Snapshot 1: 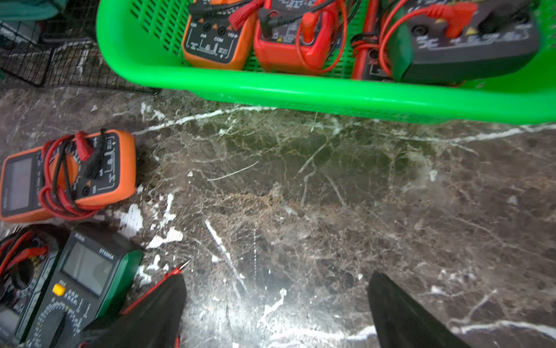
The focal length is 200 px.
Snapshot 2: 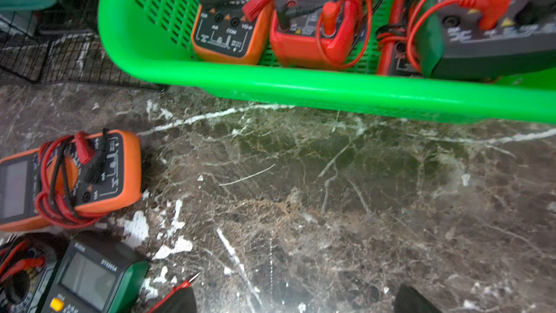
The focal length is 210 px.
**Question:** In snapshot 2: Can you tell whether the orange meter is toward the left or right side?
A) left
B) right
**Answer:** A

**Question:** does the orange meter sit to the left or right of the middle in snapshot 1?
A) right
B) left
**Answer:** B

